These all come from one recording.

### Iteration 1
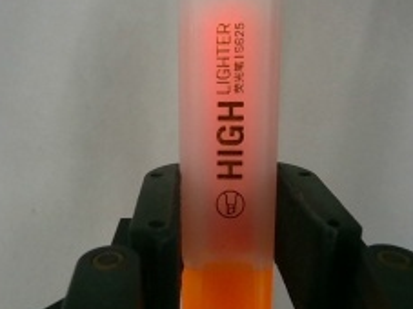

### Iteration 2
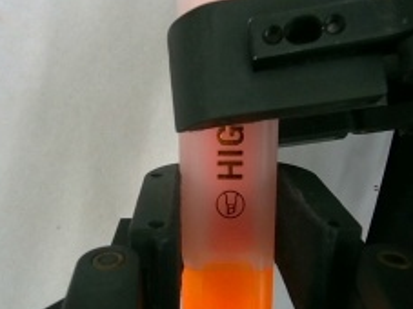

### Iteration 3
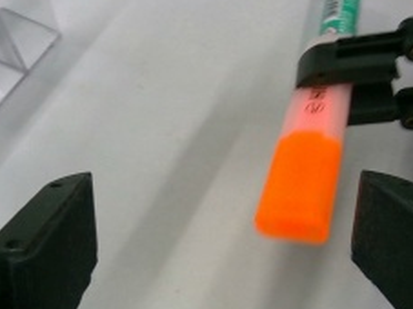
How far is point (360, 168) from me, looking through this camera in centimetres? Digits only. 25.3
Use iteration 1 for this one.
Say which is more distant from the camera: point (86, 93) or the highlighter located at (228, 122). point (86, 93)
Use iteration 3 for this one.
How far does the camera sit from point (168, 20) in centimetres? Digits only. 30.2
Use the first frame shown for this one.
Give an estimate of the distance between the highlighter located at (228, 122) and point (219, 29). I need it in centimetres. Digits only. 1.8
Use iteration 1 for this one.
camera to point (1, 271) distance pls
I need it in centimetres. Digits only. 14.7
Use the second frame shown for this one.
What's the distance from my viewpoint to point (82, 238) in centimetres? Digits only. 17.4
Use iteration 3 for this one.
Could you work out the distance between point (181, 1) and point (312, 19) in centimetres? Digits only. 10.3
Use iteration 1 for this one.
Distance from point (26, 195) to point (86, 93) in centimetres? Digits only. 4.6
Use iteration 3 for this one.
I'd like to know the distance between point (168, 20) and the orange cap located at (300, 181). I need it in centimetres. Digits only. 20.6
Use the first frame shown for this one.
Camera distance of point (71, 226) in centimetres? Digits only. 15.0
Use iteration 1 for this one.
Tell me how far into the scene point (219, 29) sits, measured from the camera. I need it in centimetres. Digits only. 7.9
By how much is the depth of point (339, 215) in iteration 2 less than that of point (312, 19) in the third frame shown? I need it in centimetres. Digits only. 23.7
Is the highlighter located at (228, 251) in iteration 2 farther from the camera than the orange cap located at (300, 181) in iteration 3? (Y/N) N.
